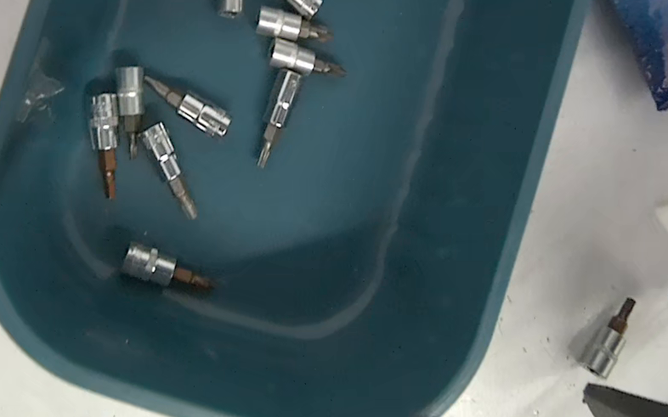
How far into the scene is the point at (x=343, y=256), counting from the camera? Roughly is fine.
25 cm

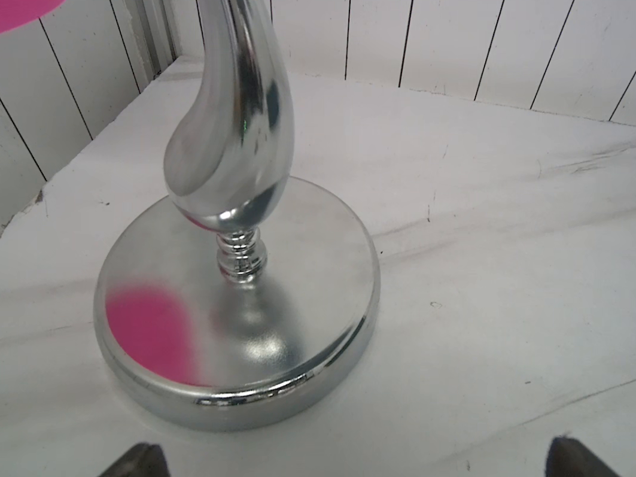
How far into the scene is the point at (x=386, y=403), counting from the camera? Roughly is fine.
19 cm

